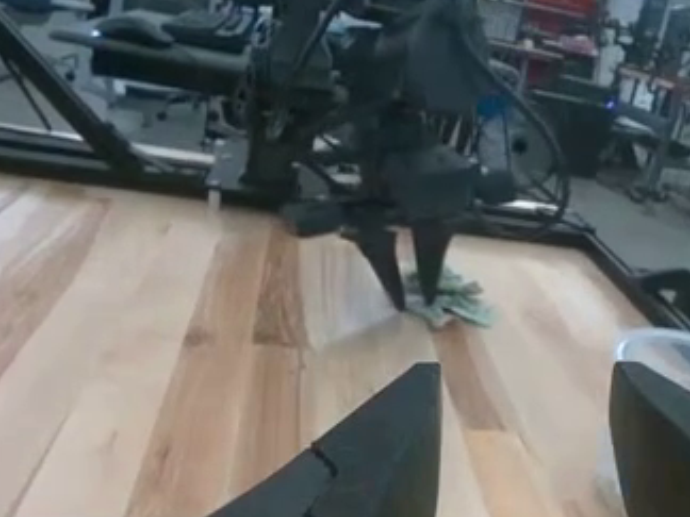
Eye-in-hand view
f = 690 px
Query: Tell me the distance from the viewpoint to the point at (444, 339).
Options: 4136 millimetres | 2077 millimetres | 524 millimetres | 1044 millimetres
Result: 524 millimetres
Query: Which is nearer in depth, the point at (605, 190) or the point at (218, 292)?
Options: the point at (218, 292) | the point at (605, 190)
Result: the point at (218, 292)
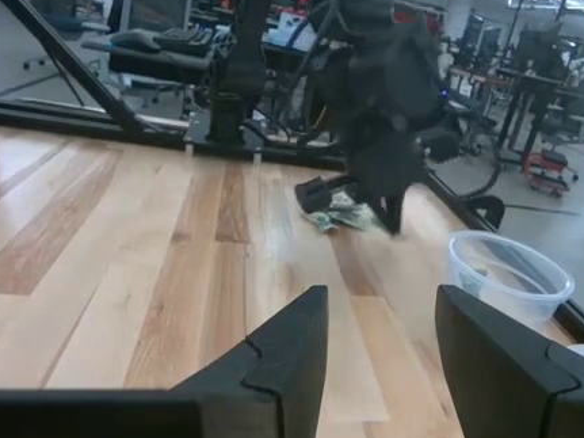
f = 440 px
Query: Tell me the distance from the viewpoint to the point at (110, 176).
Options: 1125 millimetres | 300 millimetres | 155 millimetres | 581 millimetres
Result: 581 millimetres
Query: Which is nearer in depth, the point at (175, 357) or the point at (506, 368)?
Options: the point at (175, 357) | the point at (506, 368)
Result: the point at (506, 368)
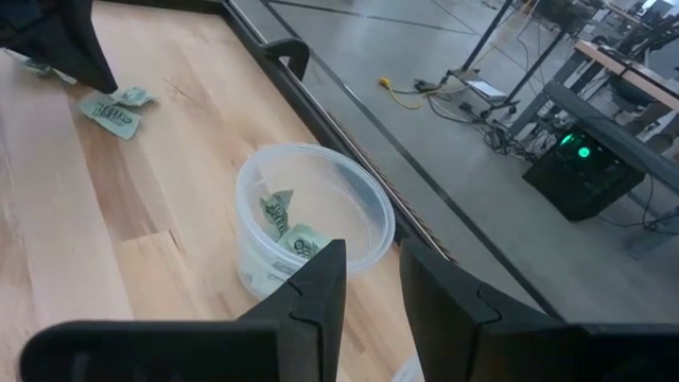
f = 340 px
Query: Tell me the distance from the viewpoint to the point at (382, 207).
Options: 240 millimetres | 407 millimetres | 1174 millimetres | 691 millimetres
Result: 240 millimetres
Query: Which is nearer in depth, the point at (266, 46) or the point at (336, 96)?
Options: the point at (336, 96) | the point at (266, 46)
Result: the point at (266, 46)
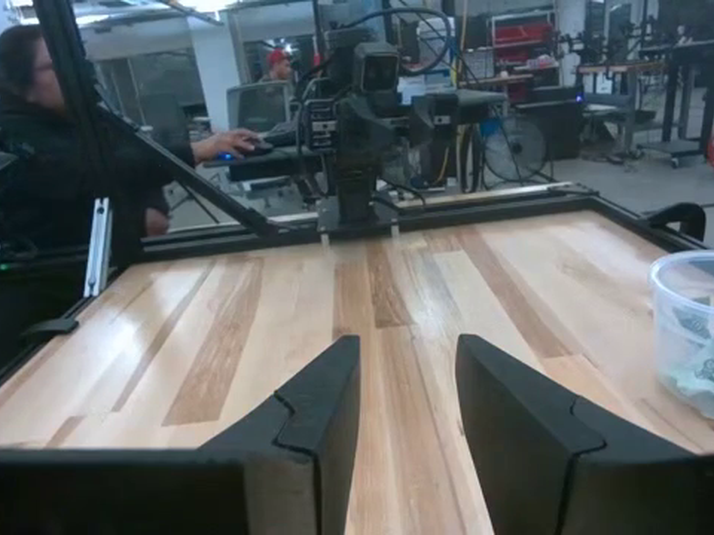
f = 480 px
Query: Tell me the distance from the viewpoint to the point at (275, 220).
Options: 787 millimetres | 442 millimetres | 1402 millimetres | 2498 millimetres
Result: 787 millimetres
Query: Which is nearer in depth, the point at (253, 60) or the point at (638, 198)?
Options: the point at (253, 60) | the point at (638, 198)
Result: the point at (638, 198)
